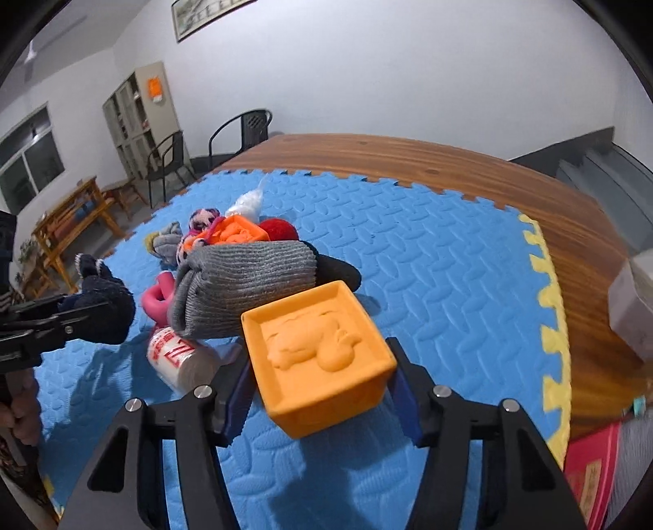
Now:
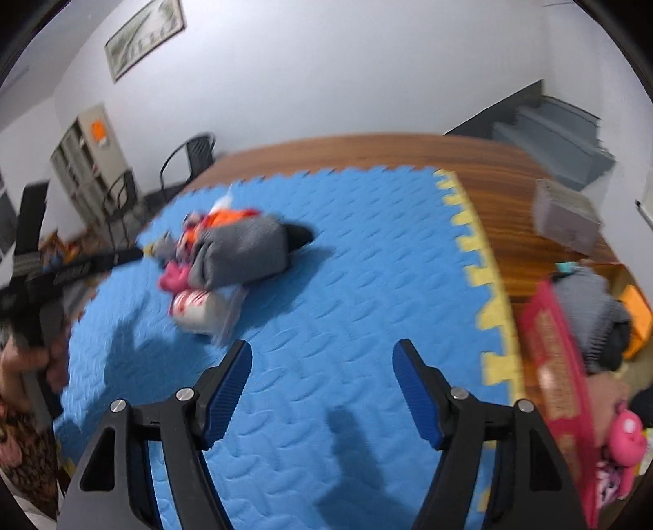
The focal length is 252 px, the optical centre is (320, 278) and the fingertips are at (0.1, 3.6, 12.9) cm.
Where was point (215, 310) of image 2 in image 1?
[195, 373]
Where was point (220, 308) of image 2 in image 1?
[204, 370]
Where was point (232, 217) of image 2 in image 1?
[247, 233]
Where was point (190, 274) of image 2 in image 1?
[170, 308]
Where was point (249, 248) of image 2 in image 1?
[258, 289]
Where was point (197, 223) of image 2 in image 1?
[204, 227]
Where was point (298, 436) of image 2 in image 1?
out of view
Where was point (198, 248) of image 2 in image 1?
[183, 273]
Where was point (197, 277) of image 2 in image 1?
[175, 318]
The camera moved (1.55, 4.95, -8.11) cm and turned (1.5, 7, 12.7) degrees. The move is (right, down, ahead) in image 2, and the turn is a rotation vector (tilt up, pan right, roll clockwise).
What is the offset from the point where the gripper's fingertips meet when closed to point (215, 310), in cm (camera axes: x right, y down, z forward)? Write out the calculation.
Match in image 1: (195, 373)
Lens distortion: too large to triangulate
Depth ≈ 19.9 cm
Right of the camera ≈ -8.8 cm
Down from the camera ≈ 2.7 cm
Offset = (right, down, depth) - fingertips = (-8.8, 2.7, 19.9) - (0.1, 3.6, 12.9) = (-8.9, -0.9, 7.0) cm
Between the fingers? no
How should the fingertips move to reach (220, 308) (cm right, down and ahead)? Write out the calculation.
Match in image 1: (204, 370)
Lens distortion: too large to triangulate
Depth ≈ 20.3 cm
Right of the camera ≈ -8.5 cm
Down from the camera ≈ 2.5 cm
Offset = (right, down, depth) - fingertips = (-8.5, 2.5, 20.3) - (0.1, 3.6, 12.9) = (-8.6, -1.1, 7.4) cm
Between the fingers? no
